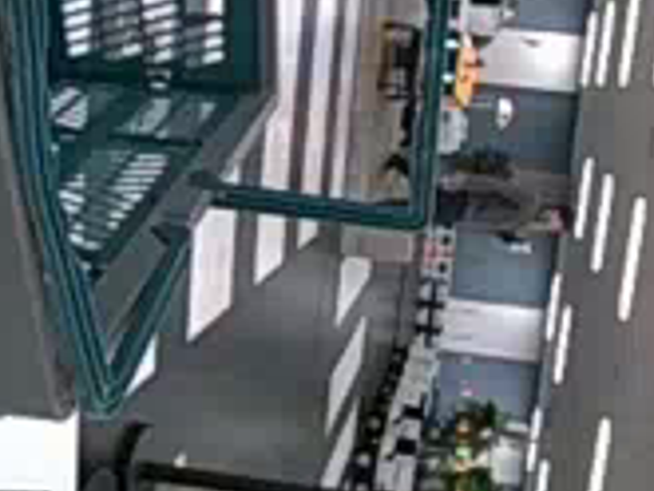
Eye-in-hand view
Is the spot at (652, 215) located more distant from the camera compared to the spot at (164, 401)? Answer yes or no. Yes
Would you say the spot at (402, 57) is behind the spot at (283, 306), depth-wise, from the camera's view? Answer yes or no. Yes
Is the distance from the camera to the spot at (334, 247) smaller than the distance from the camera to the spot at (271, 461)? Answer yes or no. No
Find the distance between the spot at (402, 57) and the spot at (283, 306). In metres, please. Roughly is fine. 2.9
What's the straight distance from the spot at (164, 401) over to the spot at (271, 461) in metres? Roughly is fine. 2.2
Please determine how far apart the spot at (652, 215) and the spot at (346, 294) are. In metres, please. Roughly is fine. 2.9
Please report the distance between the lens and the spot at (346, 294). In metres, please. Roughly is fine. 7.4
